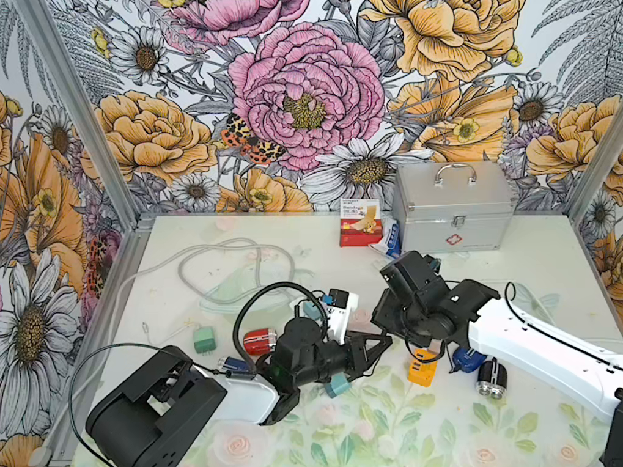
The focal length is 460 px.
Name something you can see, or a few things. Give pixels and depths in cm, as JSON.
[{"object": "red white bandage box", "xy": [361, 222], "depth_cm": 117.5}]
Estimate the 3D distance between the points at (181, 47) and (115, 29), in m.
0.12
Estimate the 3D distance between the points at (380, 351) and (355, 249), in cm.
38.2
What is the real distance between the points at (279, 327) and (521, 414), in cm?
51.3
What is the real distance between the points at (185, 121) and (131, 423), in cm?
76.6
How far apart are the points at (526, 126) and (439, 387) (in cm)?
62.6
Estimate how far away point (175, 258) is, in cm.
115.3
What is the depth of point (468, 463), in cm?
84.0
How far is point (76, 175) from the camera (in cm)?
101.9
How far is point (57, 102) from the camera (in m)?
0.95
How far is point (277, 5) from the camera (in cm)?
87.5
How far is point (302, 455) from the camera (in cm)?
84.9
